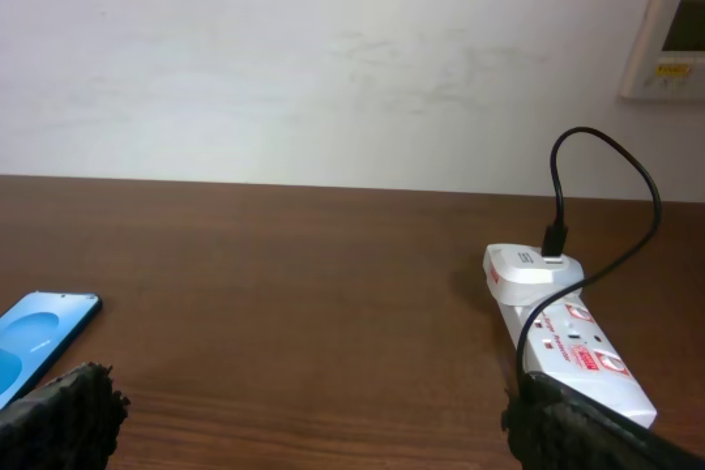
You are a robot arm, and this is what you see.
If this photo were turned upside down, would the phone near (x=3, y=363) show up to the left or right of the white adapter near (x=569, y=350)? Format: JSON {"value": "right"}
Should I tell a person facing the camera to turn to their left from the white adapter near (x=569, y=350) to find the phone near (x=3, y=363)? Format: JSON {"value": "no"}
